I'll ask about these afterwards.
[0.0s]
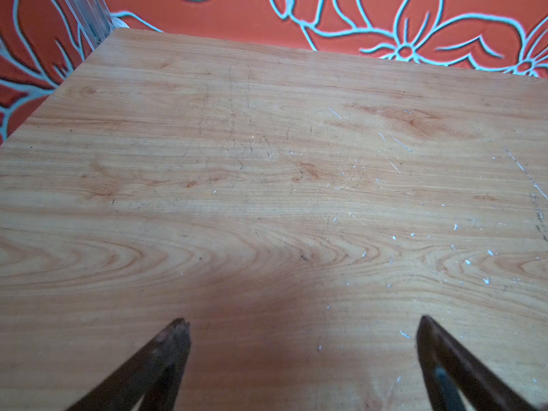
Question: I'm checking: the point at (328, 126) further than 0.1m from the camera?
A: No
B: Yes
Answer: B: Yes

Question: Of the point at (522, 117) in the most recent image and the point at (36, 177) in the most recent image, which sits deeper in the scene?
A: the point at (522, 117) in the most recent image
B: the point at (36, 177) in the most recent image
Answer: A: the point at (522, 117) in the most recent image

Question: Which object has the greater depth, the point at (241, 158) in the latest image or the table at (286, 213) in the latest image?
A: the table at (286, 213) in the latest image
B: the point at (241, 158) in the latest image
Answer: B: the point at (241, 158) in the latest image

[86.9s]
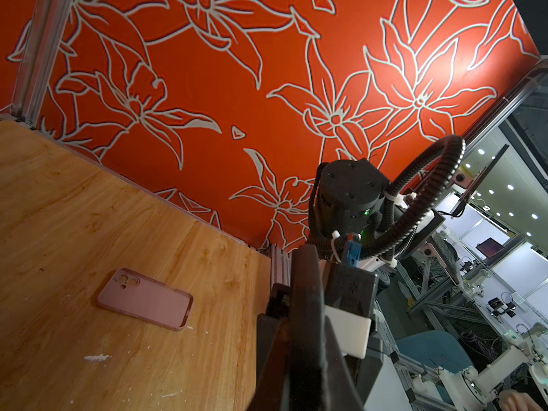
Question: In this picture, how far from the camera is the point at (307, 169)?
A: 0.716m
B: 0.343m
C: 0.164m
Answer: A: 0.716m

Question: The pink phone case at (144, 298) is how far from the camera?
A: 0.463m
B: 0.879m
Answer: A: 0.463m

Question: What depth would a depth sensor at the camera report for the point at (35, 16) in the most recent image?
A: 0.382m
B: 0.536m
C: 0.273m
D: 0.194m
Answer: B: 0.536m

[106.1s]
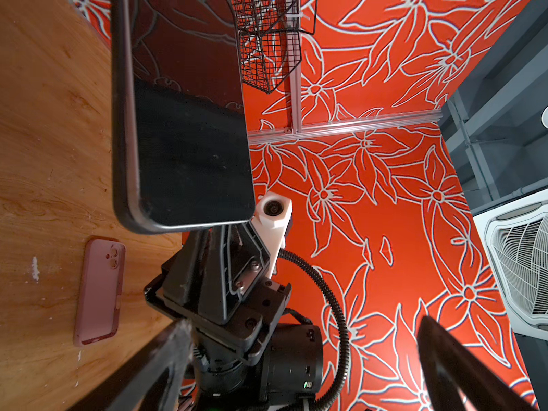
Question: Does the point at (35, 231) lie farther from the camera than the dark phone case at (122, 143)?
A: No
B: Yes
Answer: B: Yes

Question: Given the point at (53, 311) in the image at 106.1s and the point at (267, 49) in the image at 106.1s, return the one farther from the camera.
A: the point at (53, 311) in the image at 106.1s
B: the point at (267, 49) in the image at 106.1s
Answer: B: the point at (267, 49) in the image at 106.1s

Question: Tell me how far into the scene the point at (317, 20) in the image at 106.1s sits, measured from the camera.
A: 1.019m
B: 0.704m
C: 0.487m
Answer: C: 0.487m

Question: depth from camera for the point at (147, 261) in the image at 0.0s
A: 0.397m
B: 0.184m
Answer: B: 0.184m

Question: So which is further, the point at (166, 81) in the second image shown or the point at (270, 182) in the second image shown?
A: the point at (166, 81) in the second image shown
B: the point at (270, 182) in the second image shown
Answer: B: the point at (270, 182) in the second image shown

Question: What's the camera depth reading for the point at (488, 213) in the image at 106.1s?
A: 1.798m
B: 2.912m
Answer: A: 1.798m

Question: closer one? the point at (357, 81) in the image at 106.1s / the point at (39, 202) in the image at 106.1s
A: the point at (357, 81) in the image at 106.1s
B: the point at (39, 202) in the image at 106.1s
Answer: B: the point at (39, 202) in the image at 106.1s

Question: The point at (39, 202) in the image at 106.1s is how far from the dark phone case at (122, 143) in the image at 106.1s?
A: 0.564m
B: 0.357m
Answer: B: 0.357m

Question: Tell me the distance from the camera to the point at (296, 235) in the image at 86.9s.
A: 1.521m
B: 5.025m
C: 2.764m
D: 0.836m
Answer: D: 0.836m

